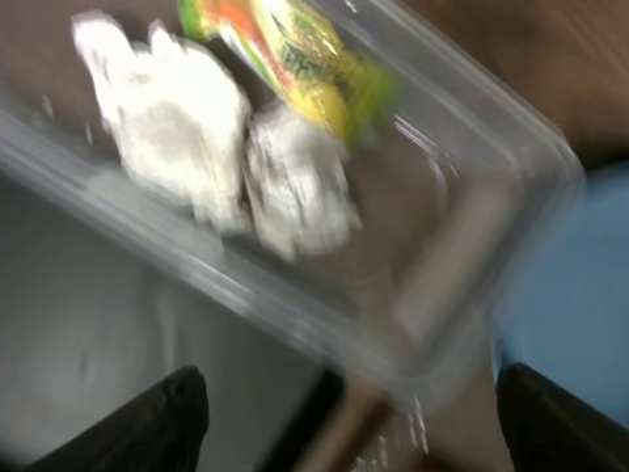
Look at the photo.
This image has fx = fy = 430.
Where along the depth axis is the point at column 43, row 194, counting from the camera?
roughly 0.262 meters
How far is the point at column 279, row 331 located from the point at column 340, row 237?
roughly 0.072 meters
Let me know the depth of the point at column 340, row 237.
roughly 0.272 meters
